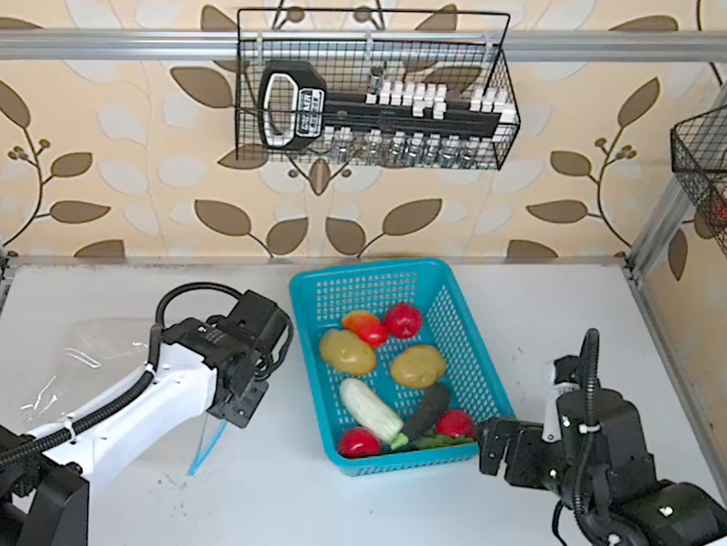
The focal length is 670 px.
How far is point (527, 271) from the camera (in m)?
1.226
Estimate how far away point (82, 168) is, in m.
1.111
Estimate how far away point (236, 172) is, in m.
1.106
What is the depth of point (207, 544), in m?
0.927
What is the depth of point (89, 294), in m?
1.203
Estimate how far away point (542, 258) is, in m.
1.256
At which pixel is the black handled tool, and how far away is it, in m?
(296, 105), 0.847 m
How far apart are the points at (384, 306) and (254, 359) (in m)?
0.455
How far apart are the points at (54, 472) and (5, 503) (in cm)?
7.2
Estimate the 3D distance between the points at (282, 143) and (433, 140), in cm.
19.8
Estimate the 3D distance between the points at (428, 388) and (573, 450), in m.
0.428
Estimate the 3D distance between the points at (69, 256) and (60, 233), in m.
0.062
